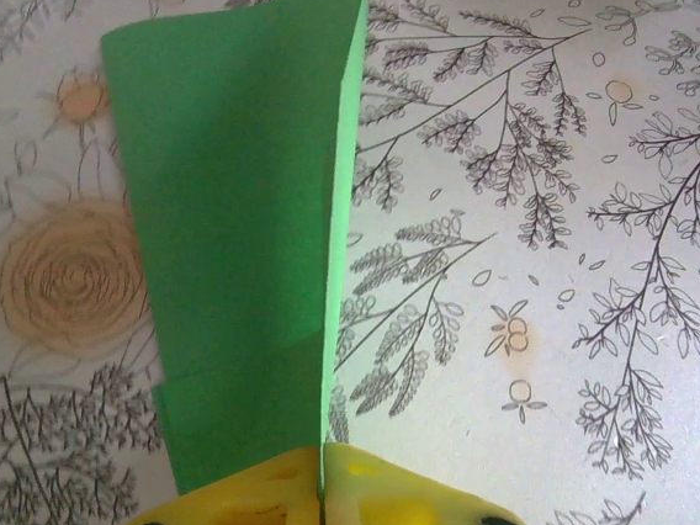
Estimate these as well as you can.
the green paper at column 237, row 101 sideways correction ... 2.4cm left.
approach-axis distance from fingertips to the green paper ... 8.0cm.
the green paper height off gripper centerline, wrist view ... 6.1cm up.
